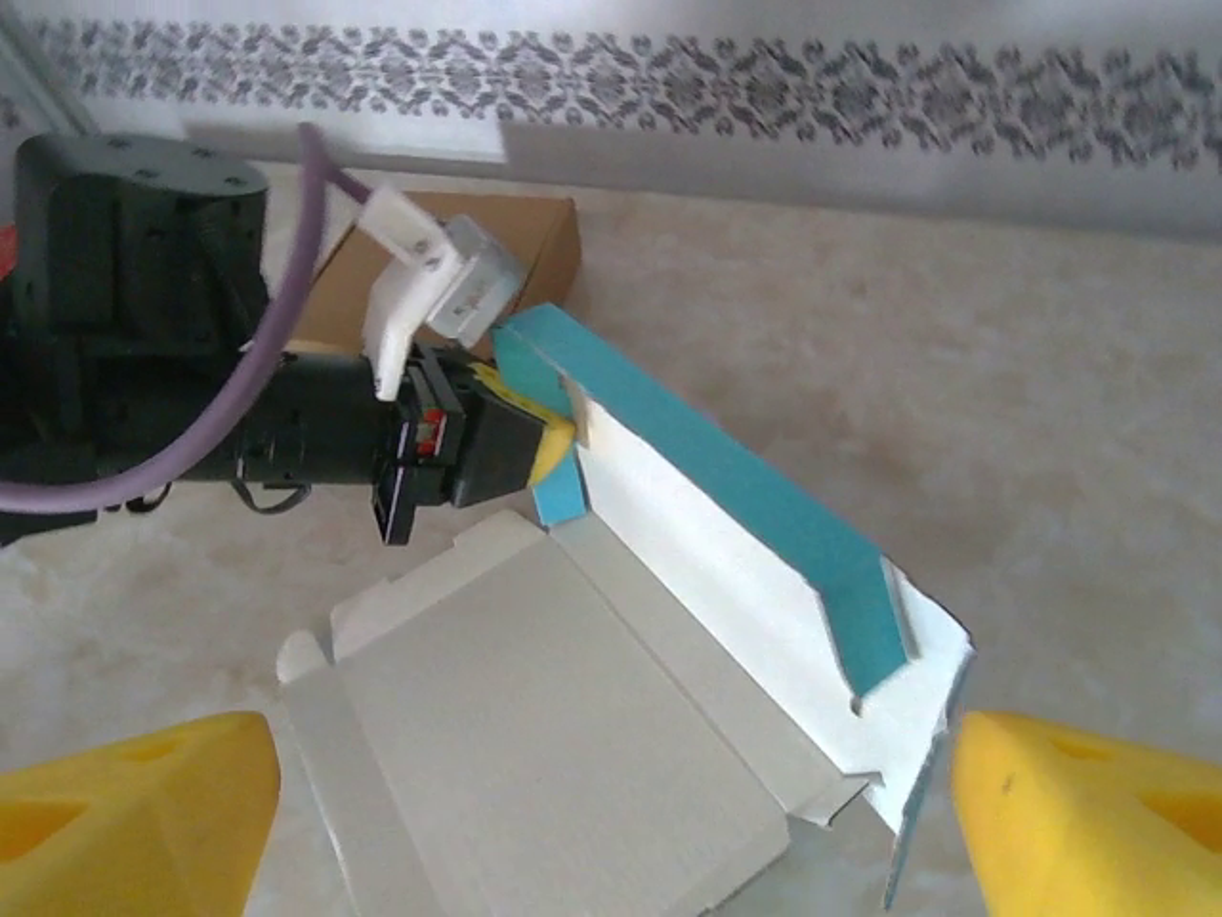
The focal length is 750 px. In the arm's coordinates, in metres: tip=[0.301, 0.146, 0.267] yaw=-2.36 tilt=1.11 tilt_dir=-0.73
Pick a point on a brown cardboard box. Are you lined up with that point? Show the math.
Brown cardboard box: at (537, 228)
Where the gripper would land if lowered straight down: below the picture
Gap right in the picture ≈ -0.072 m
Gap up in the picture ≈ 0.399 m
Picture right, in the arm's axes = (cos(yaw), sin(yaw)) = (cos(-2.36), sin(-2.36)) = (-0.710, -0.704)
Picture up, in the arm's axes = (-sin(yaw), cos(yaw)) = (0.704, -0.710)
Move = gap right × picture right + gap up × picture up = -0.072 × (-0.710, -0.704) + 0.399 × (0.704, -0.710) = (0.332, -0.233) m
New position = tip + move = (0.301, 0.146) + (0.332, -0.233) = (0.633, -0.087) m
Distance to move = √(0.332² + (-0.233)²) = 0.406 m
Lined up (within 0.02 m)? 0.406 ≥ 0.02, so no
